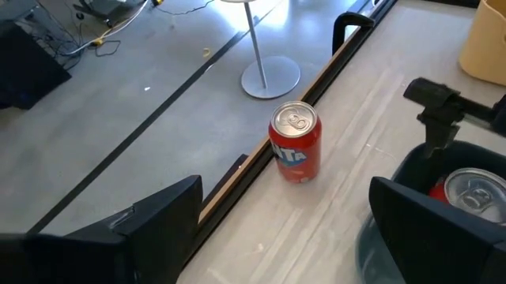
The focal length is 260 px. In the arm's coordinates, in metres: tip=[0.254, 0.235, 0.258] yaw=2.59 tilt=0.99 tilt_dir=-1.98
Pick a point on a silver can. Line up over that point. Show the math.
Silver can: pixel (475, 186)
Spot straight below the gripper: (309, 279)
Offset right in the picture: about 0.161 m
Offset up in the picture: about 0.053 m
Picture right, in the arm's axes = (cos(yaw), sin(yaw)) = (cos(2.59), sin(2.59)) = (-0.852, 0.524)
Picture up, in the arm's axes = (-sin(yaw), cos(yaw)) = (-0.524, -0.852)
Move = offset right * picture right + offset up * picture up = 0.161 * (-0.852, 0.524) + 0.053 * (-0.524, -0.852) = (-0.165, 0.039) m
Target = tip + move = (0.254, 0.235) + (-0.165, 0.039) = (0.089, 0.274) m
Length of the move = sqrt((-0.165)^2 + 0.039^2) = 0.170 m
Lined up before the move (within 0.02 m)? 0.170 >= 0.02, so no
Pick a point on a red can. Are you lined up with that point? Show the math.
Red can: pixel (296, 123)
Spot straight below the gripper: (309, 279)
Offset right in the picture: about 0.008 m (measured in the arm's xy plane; from this camera angle, the point appears left of the landing spot)
Offset up in the picture: about 0.151 m
Picture right, in the arm's axes = (cos(yaw), sin(yaw)) = (cos(2.59), sin(2.59)) = (-0.852, 0.524)
Picture up, in the arm's axes = (-sin(yaw), cos(yaw)) = (-0.524, -0.852)
Move = offset right * picture right + offset up * picture up = 0.008 * (-0.852, 0.524) + 0.151 * (-0.524, -0.852) = (-0.086, -0.124) m
Target = tip + move = (0.254, 0.235) + (-0.086, -0.124) = (0.168, 0.111) m
Length of the move = sqrt((-0.086)^2 + (-0.124)^2) = 0.151 m
Lined up (within 0.02 m)? 0.151 >= 0.02, so no
